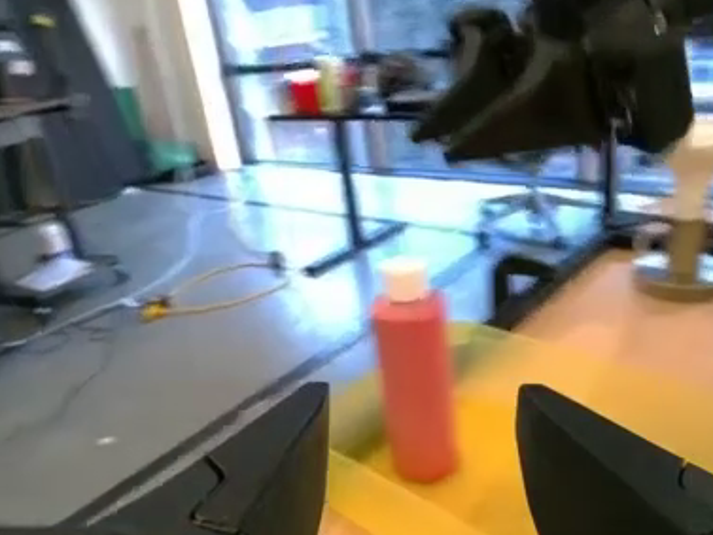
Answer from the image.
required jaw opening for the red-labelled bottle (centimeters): 4.7
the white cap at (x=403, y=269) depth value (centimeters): 38.8
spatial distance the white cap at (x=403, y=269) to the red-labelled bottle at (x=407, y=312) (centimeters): 2.8
